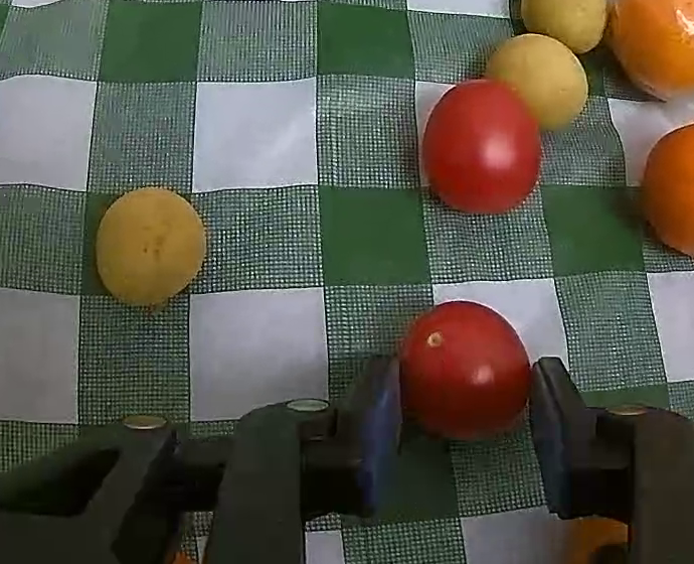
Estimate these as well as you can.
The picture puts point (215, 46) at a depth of 20 cm.
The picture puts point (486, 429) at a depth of 15 cm.
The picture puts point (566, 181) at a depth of 20 cm.
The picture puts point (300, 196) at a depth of 19 cm.
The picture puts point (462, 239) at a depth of 19 cm.
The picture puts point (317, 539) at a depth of 17 cm.
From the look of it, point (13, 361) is 17 cm from the camera.
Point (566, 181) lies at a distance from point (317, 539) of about 12 cm.
